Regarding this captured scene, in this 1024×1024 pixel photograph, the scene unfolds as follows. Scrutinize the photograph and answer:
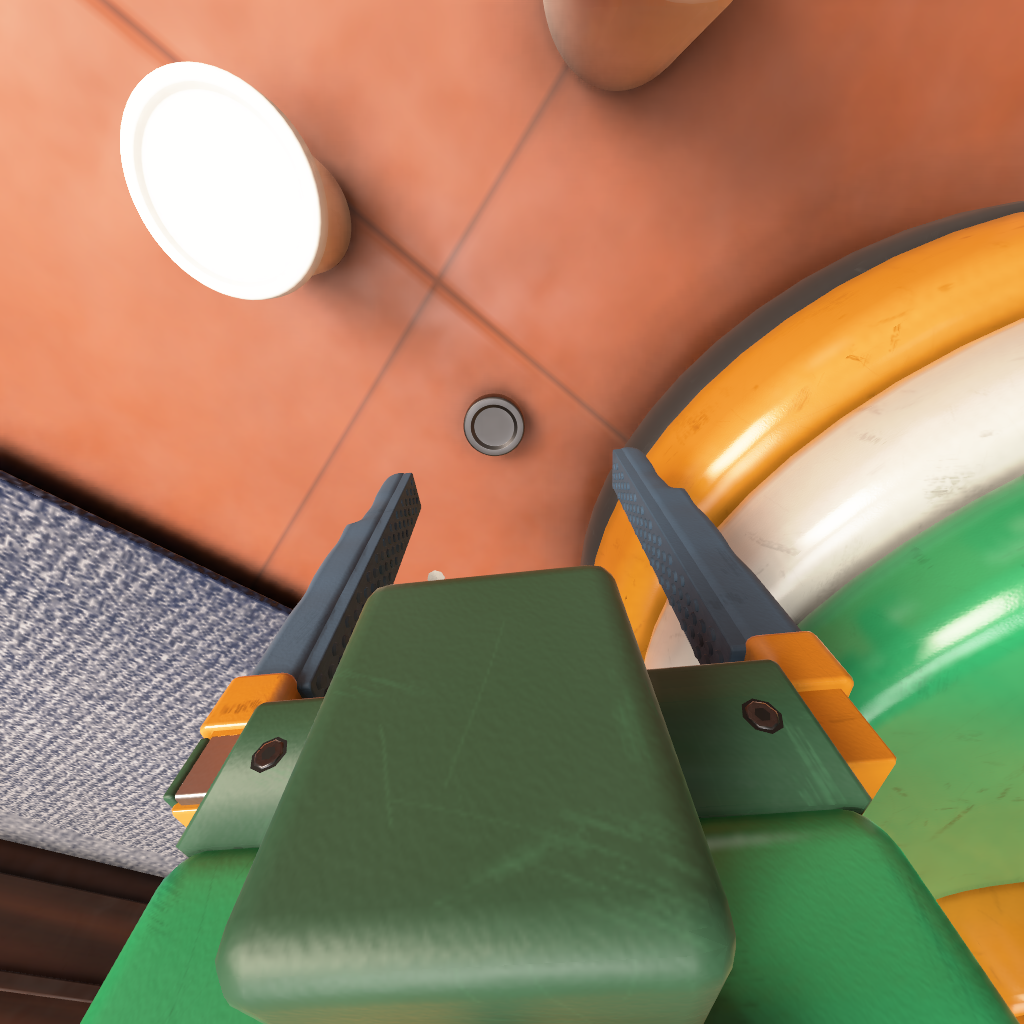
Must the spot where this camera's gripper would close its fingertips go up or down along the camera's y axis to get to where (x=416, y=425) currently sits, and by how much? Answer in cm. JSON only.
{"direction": "up", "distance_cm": 4.6}

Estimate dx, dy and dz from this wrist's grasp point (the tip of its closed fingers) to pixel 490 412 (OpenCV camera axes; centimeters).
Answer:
(-1.5, -5.1, 9.5)

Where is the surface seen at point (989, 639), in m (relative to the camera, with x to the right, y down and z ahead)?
(0.126, 0.034, 0.108)

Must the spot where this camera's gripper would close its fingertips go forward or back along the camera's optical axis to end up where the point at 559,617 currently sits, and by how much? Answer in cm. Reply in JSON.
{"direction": "back", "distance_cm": 12.5}

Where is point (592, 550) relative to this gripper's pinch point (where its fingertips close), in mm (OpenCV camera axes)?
(52, 39, 97)

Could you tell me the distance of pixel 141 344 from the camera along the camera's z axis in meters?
0.253

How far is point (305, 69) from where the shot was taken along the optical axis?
19.3 cm

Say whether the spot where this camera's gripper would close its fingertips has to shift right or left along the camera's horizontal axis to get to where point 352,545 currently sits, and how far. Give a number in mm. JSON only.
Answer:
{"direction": "left", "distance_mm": 48}

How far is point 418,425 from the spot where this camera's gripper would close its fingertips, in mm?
138

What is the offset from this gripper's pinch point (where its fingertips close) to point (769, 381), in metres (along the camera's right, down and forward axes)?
(0.110, -0.043, 0.007)

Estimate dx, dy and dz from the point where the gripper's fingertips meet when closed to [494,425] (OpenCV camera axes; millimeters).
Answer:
(-12, -43, 99)

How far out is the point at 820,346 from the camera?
0.167 meters

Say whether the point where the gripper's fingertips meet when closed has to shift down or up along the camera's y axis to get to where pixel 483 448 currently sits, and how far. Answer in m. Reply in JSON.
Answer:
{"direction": "up", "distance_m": 0.029}

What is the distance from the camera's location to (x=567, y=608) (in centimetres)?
4.4

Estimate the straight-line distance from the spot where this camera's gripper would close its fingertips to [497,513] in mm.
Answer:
149

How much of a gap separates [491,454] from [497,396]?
0.039 meters

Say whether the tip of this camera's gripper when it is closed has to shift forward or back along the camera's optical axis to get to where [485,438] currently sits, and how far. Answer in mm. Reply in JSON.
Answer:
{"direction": "forward", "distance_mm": 104}

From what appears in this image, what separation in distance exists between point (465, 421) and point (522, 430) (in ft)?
0.123

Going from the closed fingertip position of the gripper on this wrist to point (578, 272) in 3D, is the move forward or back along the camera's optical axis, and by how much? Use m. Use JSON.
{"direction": "forward", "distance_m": 0.067}

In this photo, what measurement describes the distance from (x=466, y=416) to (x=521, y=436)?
0.125 feet
